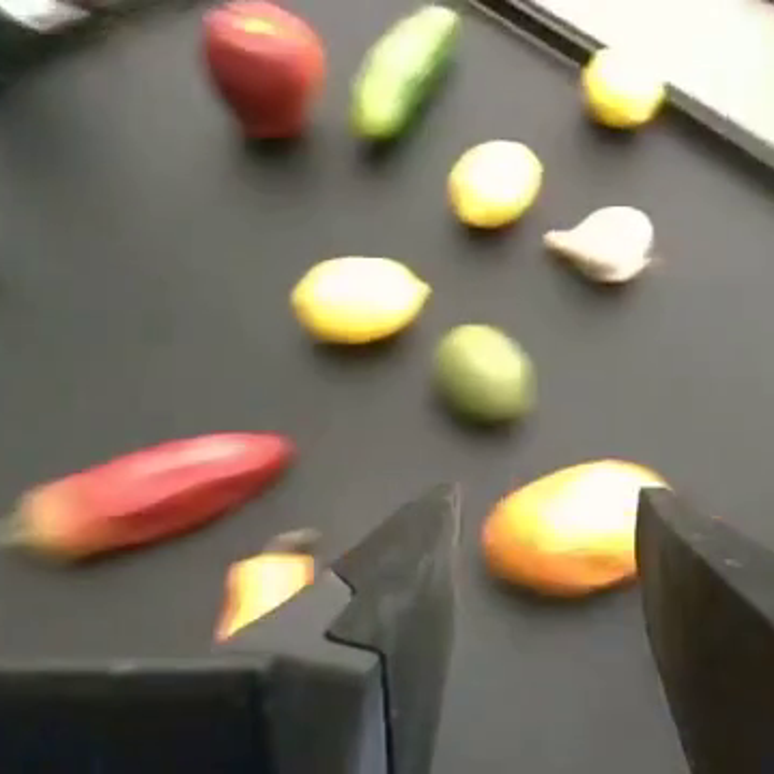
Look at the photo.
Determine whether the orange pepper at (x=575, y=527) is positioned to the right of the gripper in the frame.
yes
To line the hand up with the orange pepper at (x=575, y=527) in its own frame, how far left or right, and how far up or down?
2.8 cm to the right / 11.6 cm down
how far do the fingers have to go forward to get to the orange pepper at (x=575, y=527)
18.4 cm
